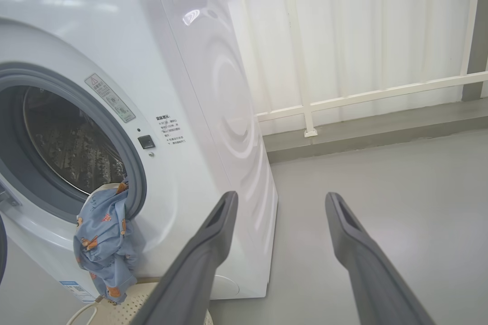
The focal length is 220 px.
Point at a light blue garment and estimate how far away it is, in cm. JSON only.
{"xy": [105, 254], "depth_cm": 43.2}
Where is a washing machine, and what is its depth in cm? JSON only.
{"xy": [119, 104], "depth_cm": 34.1}
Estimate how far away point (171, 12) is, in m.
0.301
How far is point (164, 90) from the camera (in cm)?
30.2
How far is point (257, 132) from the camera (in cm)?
72.3
